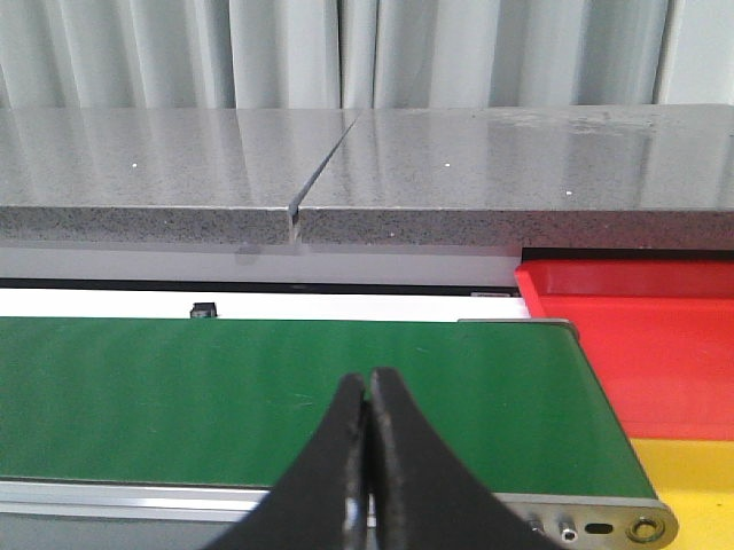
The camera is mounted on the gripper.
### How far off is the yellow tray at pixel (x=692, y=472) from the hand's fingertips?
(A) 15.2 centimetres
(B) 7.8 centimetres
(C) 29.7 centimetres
C

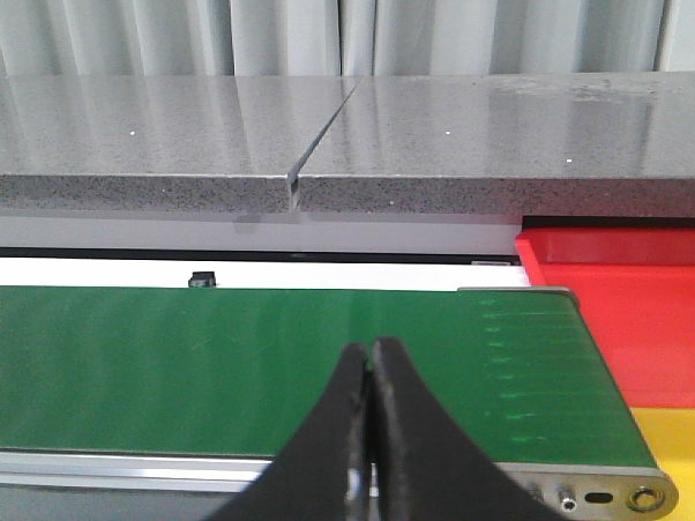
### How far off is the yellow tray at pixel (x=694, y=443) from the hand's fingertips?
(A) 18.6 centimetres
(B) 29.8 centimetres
B

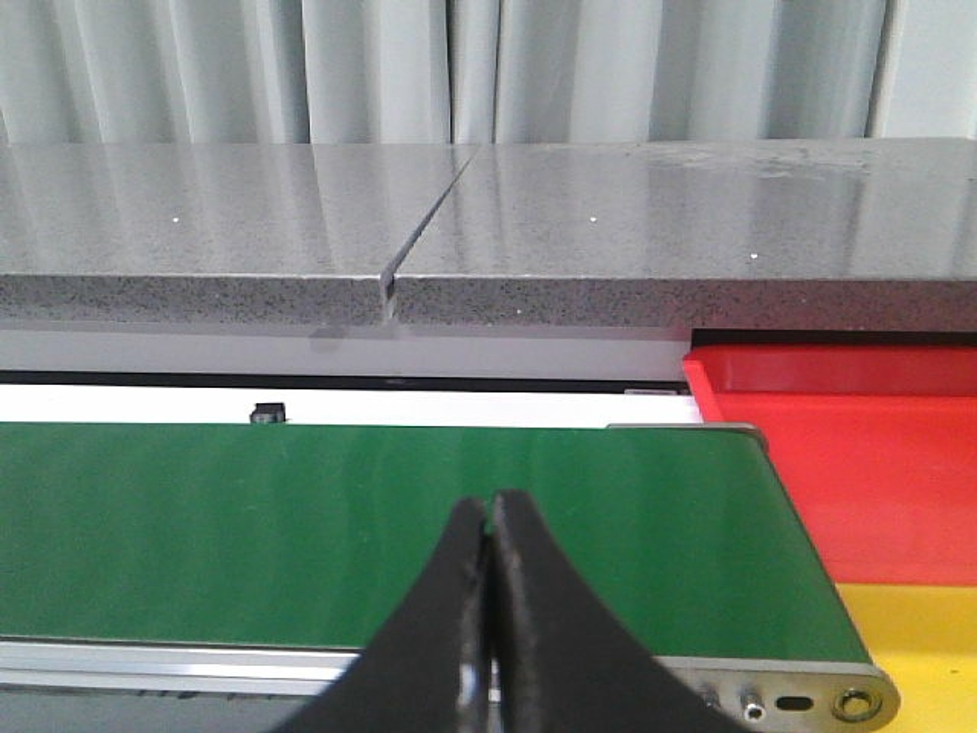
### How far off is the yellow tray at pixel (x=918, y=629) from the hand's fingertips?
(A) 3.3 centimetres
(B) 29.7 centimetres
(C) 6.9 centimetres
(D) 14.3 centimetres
B

